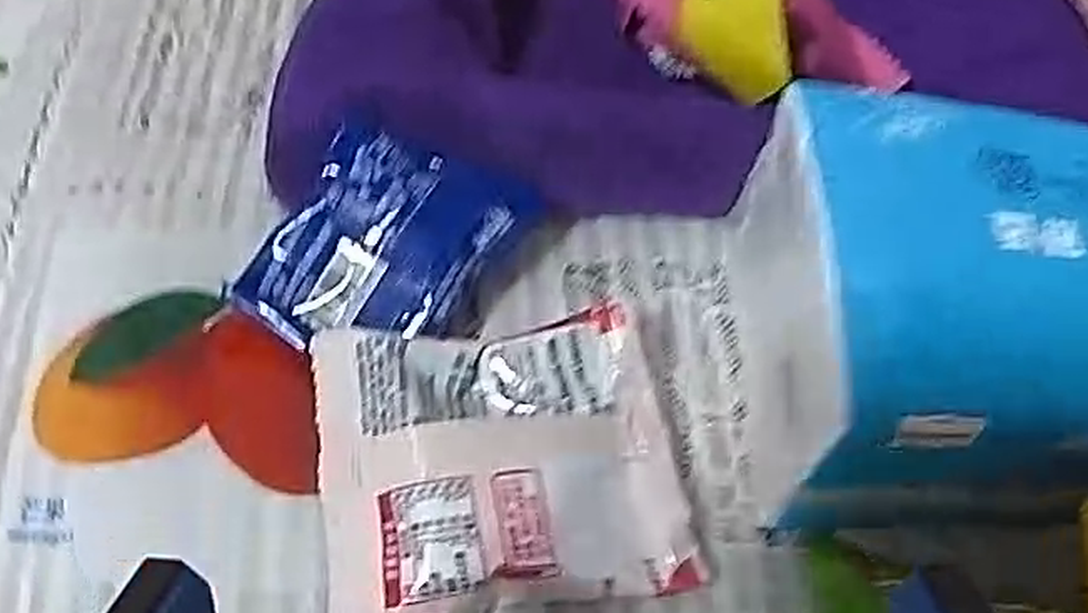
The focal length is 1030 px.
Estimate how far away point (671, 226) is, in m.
0.267
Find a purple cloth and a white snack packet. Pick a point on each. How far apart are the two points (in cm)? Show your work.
Purple cloth: pixel (463, 29), depth ≈ 26.2 cm
White snack packet: pixel (518, 466), depth ≈ 20.6 cm
Offset across the image ≈ 10.6 cm
Depth offset = 26.2 - 20.6 = 5.6 cm
Distance = √(offset across the image² + depth offset²) = √(10.6² + 5.6²) = 12.0 cm
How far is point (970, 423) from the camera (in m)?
0.177
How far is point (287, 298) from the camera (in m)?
0.229
